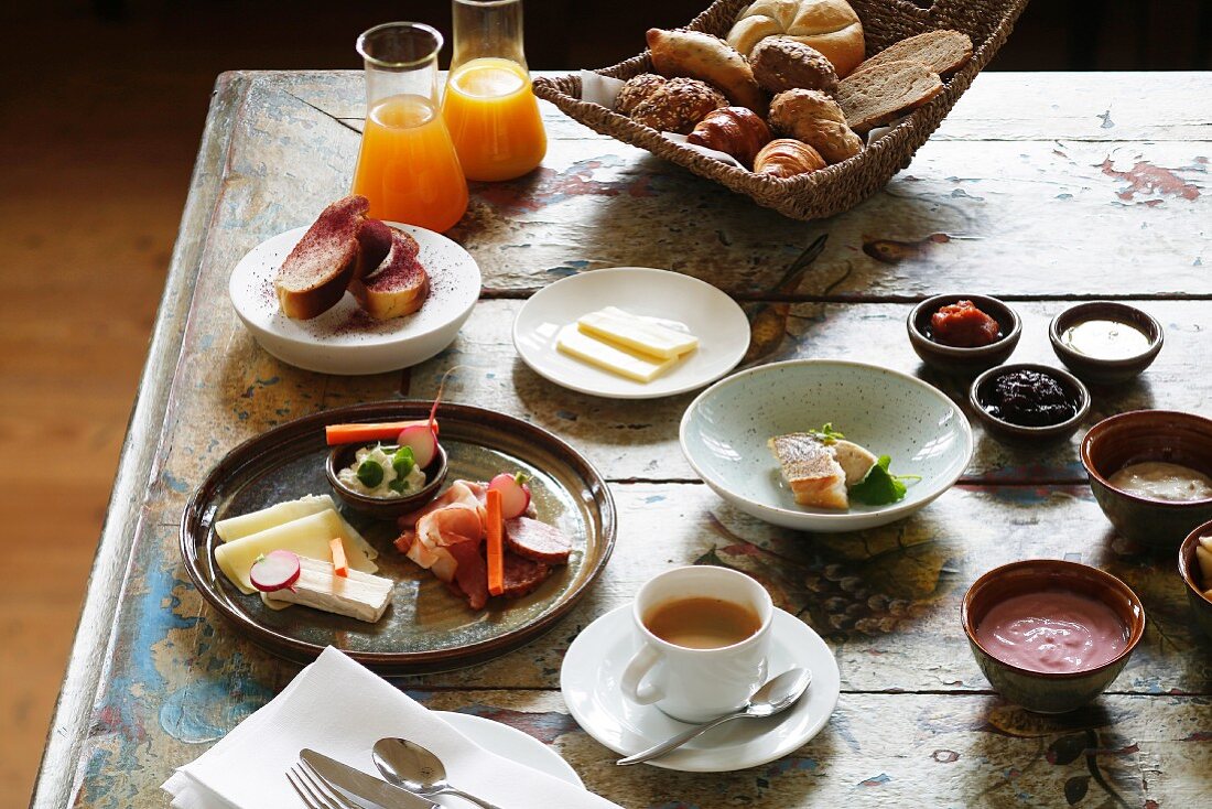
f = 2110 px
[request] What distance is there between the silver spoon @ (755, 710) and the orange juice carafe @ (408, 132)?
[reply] Roughly 64.8 centimeters
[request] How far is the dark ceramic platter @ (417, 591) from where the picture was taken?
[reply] Roughly 130.6 centimeters
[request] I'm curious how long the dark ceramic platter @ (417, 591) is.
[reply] Roughly 27.3 centimeters
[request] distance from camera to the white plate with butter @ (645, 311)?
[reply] Roughly 160.2 centimeters
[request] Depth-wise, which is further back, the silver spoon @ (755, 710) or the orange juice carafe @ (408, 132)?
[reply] The orange juice carafe
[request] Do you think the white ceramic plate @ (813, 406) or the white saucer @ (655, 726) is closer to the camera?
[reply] The white saucer
